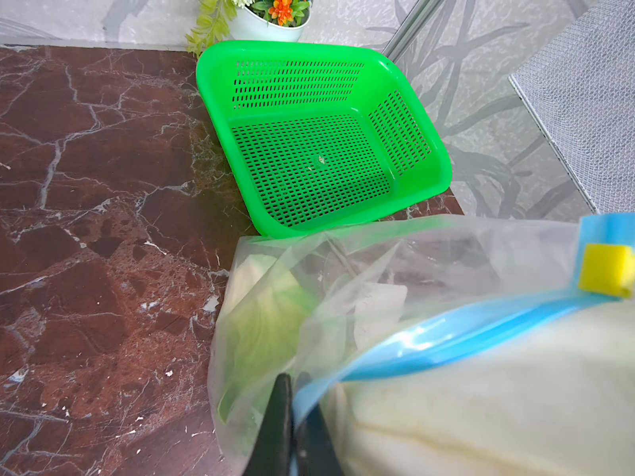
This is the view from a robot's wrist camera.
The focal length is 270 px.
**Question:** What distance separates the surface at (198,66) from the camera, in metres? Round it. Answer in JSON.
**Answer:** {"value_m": 0.30}

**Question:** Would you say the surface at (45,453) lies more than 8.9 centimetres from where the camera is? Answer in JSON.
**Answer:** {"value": true}

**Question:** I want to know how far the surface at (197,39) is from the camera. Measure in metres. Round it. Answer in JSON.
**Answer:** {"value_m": 0.32}

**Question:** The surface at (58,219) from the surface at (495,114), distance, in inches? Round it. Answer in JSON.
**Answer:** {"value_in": 30}

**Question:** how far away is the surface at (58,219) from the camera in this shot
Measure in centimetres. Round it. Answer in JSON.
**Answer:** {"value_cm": 27}

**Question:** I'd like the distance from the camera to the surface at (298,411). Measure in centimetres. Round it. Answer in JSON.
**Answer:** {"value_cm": 8}

